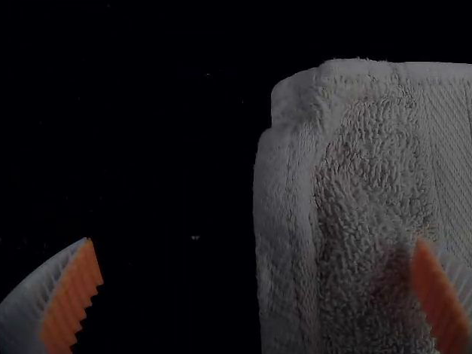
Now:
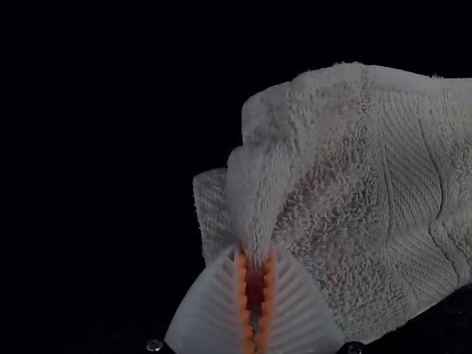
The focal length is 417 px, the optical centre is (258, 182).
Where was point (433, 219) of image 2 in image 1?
out of view
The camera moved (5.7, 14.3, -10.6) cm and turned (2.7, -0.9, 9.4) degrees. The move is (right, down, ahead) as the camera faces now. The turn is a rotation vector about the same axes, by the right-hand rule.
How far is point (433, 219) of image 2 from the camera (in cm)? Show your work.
In image 1: out of view, so can't triangulate
Depth ≈ 16.0 cm
